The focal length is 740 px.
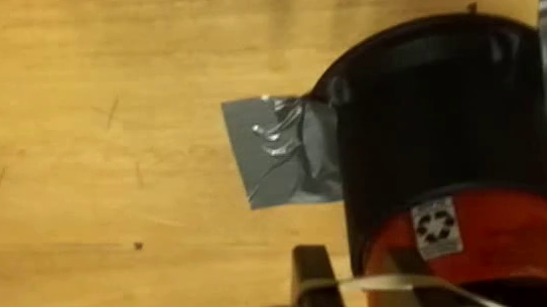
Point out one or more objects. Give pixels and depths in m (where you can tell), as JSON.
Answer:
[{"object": "bottle", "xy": [507, 237], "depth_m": 0.222}, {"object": "elastic", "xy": [391, 284]}]

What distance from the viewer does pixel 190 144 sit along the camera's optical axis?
0.309 metres

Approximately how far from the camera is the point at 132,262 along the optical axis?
378 mm

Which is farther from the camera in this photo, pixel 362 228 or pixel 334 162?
pixel 334 162

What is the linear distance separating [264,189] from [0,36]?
13.5 centimetres

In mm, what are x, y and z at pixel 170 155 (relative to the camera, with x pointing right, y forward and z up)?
(-44, 313, -1)

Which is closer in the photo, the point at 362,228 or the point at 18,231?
the point at 362,228

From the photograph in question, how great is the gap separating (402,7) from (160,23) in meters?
0.084

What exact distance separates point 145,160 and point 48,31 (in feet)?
0.248

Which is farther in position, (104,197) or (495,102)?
(104,197)

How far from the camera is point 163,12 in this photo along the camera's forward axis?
257 millimetres

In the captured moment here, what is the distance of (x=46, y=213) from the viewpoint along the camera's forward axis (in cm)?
34.2

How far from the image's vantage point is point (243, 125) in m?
0.302

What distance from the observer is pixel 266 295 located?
16.52 inches

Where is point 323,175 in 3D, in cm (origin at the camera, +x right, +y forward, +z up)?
(2.2, 33.4, -1.0)

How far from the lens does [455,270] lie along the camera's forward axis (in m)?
0.218

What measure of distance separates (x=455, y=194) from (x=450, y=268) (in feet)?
0.087

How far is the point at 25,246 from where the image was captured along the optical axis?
0.363 metres
